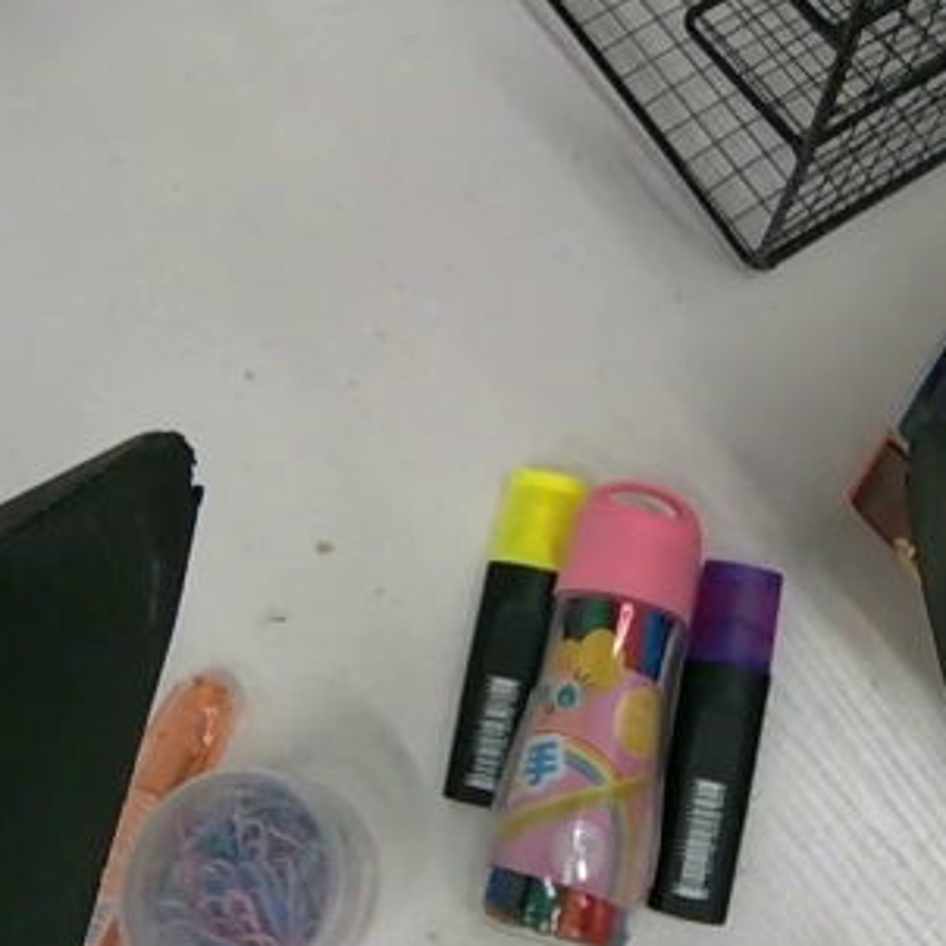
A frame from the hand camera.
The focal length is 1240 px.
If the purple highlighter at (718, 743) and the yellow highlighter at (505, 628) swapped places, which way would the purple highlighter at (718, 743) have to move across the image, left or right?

Left.

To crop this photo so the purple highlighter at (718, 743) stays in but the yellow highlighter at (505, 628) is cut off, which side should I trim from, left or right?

Left.

